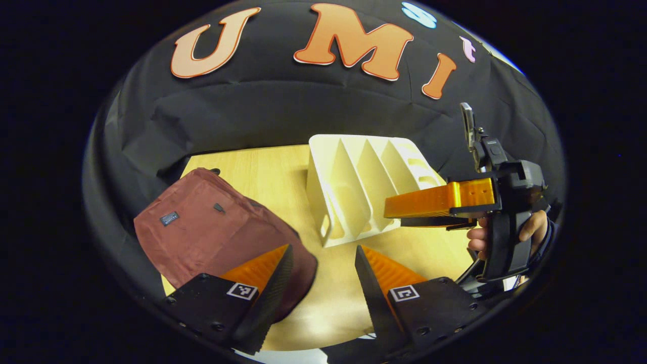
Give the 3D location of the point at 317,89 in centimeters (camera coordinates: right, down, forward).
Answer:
(-1.6, -35.5, 45.6)

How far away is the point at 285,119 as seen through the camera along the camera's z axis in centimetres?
54.0

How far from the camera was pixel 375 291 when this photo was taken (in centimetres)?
7.0

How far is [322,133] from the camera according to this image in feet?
2.15

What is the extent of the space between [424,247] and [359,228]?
24.2 centimetres

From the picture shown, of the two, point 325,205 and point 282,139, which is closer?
point 325,205

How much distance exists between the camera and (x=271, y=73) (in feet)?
1.18

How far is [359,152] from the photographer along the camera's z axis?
0.49 m

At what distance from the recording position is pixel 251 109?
18.05 inches

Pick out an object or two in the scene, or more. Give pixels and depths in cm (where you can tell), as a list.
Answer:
- wooden table (263, 172): 54.3 cm
- maroon schoolbag (213, 227): 28.5 cm
- white bookshelf (364, 186)

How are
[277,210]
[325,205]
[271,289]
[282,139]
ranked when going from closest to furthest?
[271,289], [325,205], [277,210], [282,139]

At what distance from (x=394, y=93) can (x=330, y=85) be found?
0.27 meters

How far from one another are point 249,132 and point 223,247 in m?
0.47

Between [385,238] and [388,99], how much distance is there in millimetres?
577

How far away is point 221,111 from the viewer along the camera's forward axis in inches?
16.48

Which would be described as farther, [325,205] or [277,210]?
[277,210]

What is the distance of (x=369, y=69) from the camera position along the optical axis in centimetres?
39.5

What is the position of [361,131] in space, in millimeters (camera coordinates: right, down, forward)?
(181, -267, 686)
